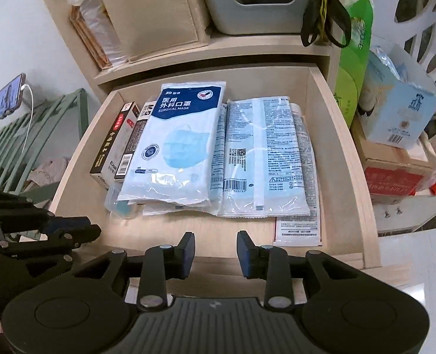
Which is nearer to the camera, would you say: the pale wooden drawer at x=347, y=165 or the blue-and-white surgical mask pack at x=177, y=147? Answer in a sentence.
When the pale wooden drawer at x=347, y=165 and the blue-and-white surgical mask pack at x=177, y=147 are compared by distance to the camera, the closer is the pale wooden drawer.

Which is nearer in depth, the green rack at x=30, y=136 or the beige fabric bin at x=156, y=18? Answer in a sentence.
Between the green rack at x=30, y=136 and the beige fabric bin at x=156, y=18, the one closer to the camera is the beige fabric bin.

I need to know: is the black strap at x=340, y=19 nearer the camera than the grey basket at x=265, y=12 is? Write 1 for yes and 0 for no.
1

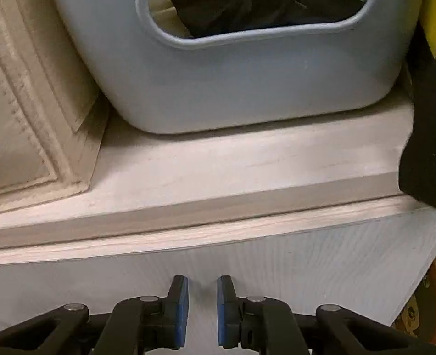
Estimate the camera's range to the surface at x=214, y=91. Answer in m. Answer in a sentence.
The camera sees the surface at x=214, y=91 at a depth of 0.144 m.

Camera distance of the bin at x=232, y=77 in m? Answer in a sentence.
The depth at the bin at x=232, y=77 is 0.138 m.

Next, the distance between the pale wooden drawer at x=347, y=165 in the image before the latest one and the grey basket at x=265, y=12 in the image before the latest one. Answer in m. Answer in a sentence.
The direct distance between the pale wooden drawer at x=347, y=165 in the image before the latest one and the grey basket at x=265, y=12 in the image before the latest one works out to 0.232 m.

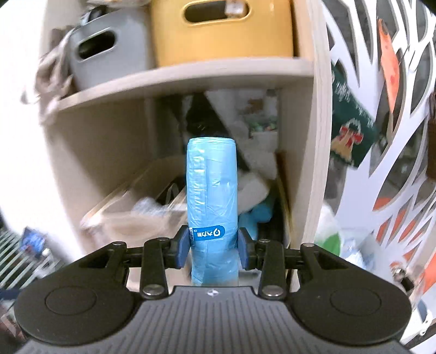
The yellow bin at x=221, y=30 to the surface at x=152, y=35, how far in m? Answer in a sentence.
The segment joining the yellow bin at x=221, y=30 and the surface at x=152, y=35 has a length of 0.104 m.

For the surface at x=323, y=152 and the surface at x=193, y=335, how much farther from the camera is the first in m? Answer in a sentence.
Behind the surface at x=193, y=335, at a greater camera distance, sits the surface at x=323, y=152, by 0.137 m.

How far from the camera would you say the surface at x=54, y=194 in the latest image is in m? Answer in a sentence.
The image puts the surface at x=54, y=194 in the latest image at a depth of 0.297 m.

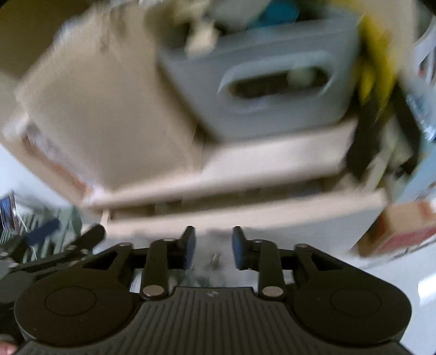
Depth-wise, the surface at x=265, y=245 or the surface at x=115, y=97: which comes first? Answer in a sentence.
Looking at the surface at x=265, y=245 and the surface at x=115, y=97, what sits nearer the lens is the surface at x=265, y=245.

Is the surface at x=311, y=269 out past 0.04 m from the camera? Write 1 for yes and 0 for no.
1

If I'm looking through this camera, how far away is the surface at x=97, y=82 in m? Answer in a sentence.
The depth of the surface at x=97, y=82 is 0.105 m.

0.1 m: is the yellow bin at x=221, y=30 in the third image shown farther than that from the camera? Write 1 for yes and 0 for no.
1

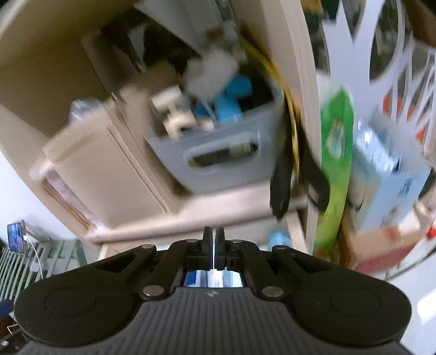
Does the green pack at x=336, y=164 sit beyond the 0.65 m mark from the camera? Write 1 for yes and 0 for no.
0

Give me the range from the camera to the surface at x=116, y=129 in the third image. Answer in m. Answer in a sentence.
The estimated depth of the surface at x=116, y=129 in the third image from the camera is 0.446 m.

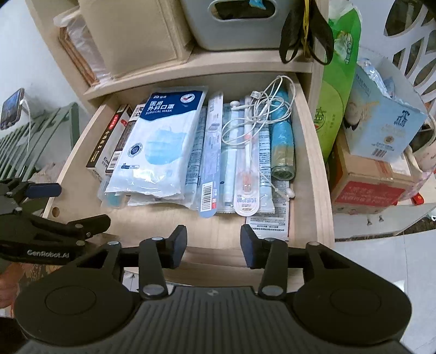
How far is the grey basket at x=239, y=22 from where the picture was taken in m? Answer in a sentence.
From where the picture was taken, the grey basket at x=239, y=22 is about 0.204 m away.

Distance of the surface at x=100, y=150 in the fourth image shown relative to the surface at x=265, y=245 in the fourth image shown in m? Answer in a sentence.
Between the surface at x=265, y=245 in the fourth image shown and the surface at x=100, y=150 in the fourth image shown, the distance is 0.144 m.

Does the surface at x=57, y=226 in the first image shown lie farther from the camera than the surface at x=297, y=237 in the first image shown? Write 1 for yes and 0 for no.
0

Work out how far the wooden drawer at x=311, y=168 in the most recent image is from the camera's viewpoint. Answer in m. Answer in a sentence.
In camera coordinates, the wooden drawer at x=311, y=168 in the most recent image has a depth of 0.180 m.

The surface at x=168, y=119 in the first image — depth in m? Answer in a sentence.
The depth at the surface at x=168, y=119 in the first image is 0.276 m.

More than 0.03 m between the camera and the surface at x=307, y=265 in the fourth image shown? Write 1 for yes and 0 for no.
1

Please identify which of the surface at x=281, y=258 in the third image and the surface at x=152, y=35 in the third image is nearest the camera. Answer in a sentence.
Between the surface at x=281, y=258 in the third image and the surface at x=152, y=35 in the third image, the one that comes first in depth is the surface at x=281, y=258 in the third image.

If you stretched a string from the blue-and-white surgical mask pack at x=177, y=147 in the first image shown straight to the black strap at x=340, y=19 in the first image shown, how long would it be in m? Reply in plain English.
Straight-line distance, the blue-and-white surgical mask pack at x=177, y=147 in the first image shown to the black strap at x=340, y=19 in the first image shown: 0.256 m.

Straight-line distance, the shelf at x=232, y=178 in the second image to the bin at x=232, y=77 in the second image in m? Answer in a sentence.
The 3D distance between the shelf at x=232, y=178 in the second image and the bin at x=232, y=77 in the second image comes to 0.043 m.

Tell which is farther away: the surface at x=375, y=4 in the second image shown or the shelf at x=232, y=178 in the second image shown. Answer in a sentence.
Between the surface at x=375, y=4 in the second image shown and the shelf at x=232, y=178 in the second image shown, the more distant from the lens is the shelf at x=232, y=178 in the second image shown.

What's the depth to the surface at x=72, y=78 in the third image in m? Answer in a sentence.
The camera sees the surface at x=72, y=78 in the third image at a depth of 0.230 m.

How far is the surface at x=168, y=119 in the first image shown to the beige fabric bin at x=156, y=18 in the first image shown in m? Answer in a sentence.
Taking depth into account, the surface at x=168, y=119 in the first image shown and the beige fabric bin at x=156, y=18 in the first image shown are 0.152 m apart.

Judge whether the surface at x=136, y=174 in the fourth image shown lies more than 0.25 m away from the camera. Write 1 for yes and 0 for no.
0

